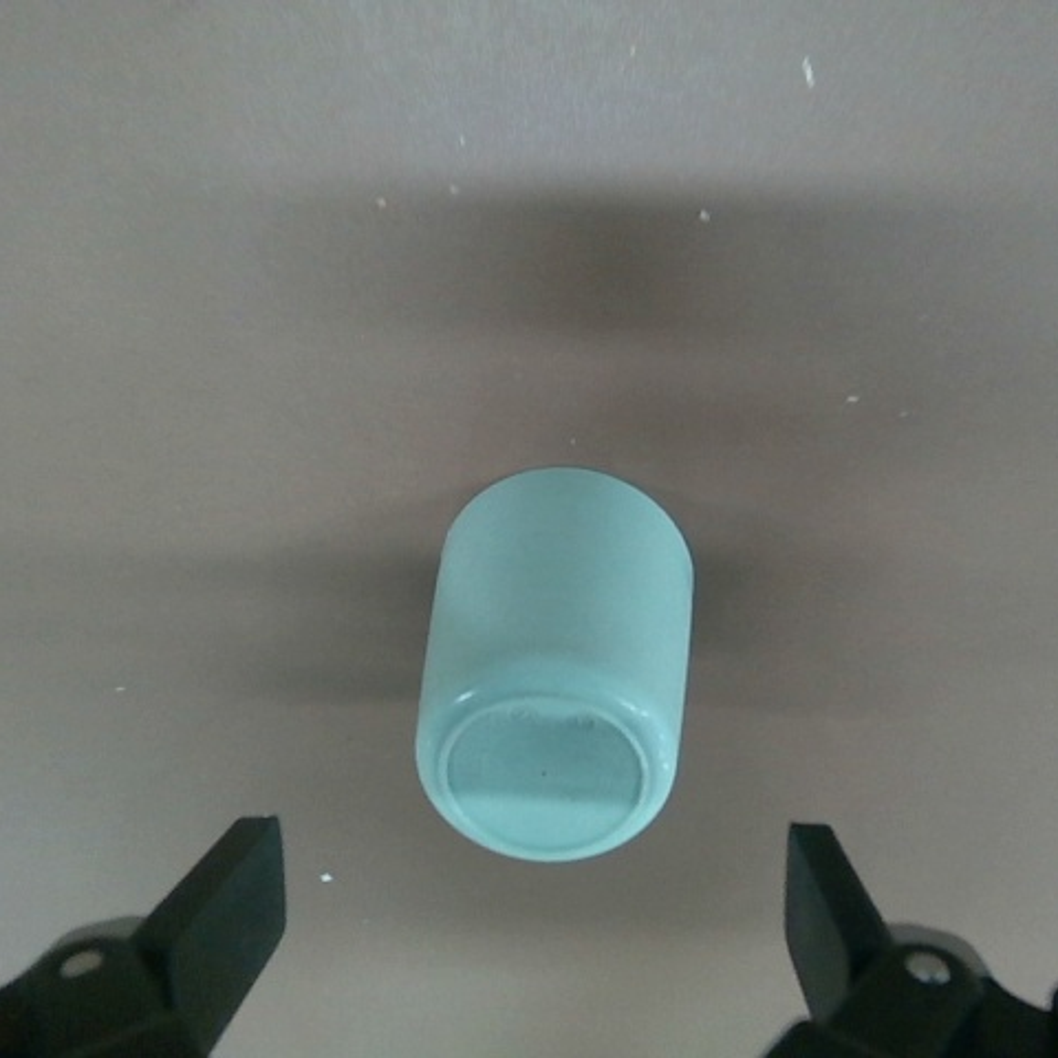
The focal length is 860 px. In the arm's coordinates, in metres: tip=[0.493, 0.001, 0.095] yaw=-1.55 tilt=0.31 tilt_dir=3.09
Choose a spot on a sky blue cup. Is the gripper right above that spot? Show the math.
Sky blue cup: pixel (563, 600)
Where the gripper would land: (550, 776)
Offset right in the image ≈ 0.003 m
Offset up in the image ≈ 0.027 m
Image right, in the arm's axes = (cos(yaw), sin(yaw)) = (cos(-1.55), sin(-1.55)) = (0.021, -1.000)
Image up, in the arm's axes = (-sin(yaw), cos(yaw)) = (1.000, 0.021)
Move = offset right * image right + offset up * image up = 0.003 * (0.021, -1.000) + 0.027 * (1.000, 0.021) = (0.027, -0.002) m
New position = tip + move = (0.493, 0.001) + (0.027, -0.002) = (0.520, -0.001) m
Distance to move = sqrt(0.027^2 + (-0.002)^2) = 0.027 m
Lined up (within 0.02 m)? 0.027 >= 0.02, so no
